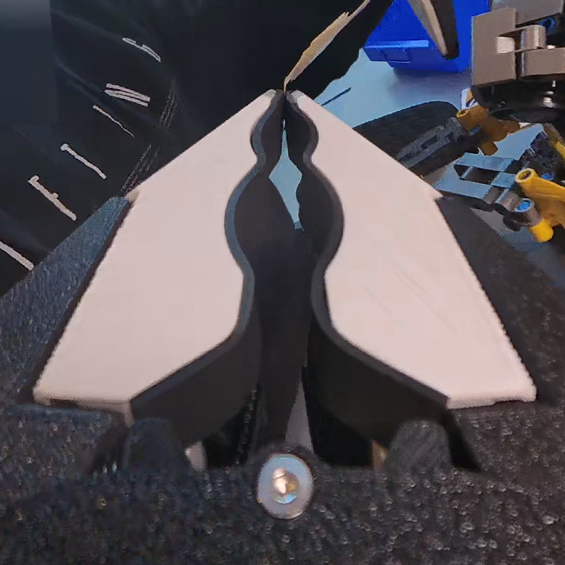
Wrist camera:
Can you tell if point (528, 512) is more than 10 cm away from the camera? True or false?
False.
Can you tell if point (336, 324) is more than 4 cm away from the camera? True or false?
True.
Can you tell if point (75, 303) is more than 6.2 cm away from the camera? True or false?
True.
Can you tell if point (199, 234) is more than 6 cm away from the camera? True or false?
True.
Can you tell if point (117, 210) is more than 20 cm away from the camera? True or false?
False.
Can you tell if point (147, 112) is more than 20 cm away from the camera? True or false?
True.
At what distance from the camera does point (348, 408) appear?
Approx. 8.2 cm.
